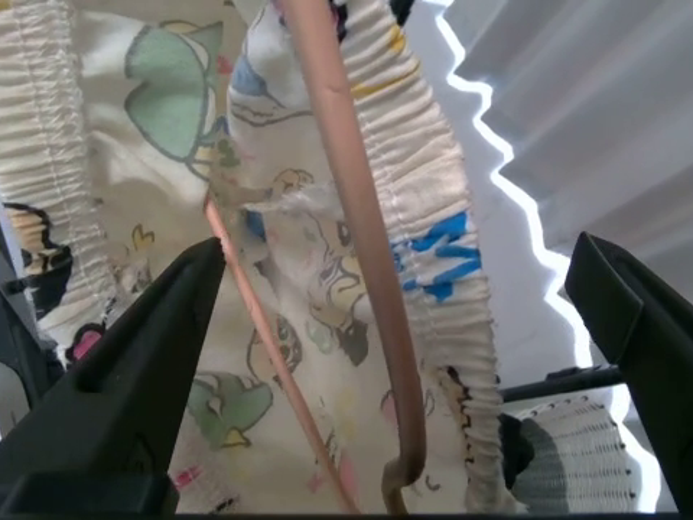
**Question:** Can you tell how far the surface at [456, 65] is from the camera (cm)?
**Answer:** 141.7

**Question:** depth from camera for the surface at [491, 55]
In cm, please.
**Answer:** 131.1

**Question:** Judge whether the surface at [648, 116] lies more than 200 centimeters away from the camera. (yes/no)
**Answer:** no

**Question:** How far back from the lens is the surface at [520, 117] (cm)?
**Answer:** 126.7

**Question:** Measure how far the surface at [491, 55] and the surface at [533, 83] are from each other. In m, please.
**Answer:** 0.184

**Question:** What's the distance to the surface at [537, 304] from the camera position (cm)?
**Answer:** 124.2

